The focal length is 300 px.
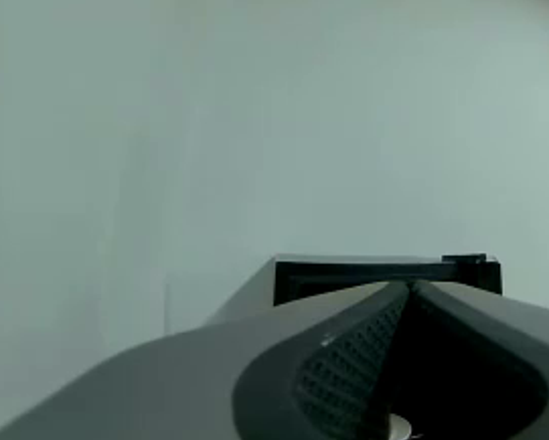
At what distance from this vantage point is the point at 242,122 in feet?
3.167

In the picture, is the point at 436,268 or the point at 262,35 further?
the point at 262,35

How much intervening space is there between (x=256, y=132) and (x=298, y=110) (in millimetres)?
153

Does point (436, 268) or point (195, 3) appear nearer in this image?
point (436, 268)

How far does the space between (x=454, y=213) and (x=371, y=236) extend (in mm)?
316

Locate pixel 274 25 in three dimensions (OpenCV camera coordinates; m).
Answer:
(-0.044, -0.665, 0.969)

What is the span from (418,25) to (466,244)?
90.0 centimetres

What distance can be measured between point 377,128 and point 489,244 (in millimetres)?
599

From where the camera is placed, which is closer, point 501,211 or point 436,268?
point 436,268

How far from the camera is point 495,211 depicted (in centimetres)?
94.0

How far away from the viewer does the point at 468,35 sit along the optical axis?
0.949 metres

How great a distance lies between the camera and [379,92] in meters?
0.959

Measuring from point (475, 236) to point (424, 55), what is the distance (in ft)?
2.402

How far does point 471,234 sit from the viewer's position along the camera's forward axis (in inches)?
37.13

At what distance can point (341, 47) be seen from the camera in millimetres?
963

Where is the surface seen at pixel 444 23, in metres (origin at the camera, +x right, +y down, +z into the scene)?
(0.659, -0.816, 0.954)

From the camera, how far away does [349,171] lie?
37.70 inches

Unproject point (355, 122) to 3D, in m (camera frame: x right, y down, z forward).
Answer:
(0.254, -0.318, 0.959)

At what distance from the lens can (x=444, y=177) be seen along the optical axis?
94.9 centimetres

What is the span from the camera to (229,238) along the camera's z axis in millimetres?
961

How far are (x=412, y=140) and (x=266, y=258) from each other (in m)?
0.613
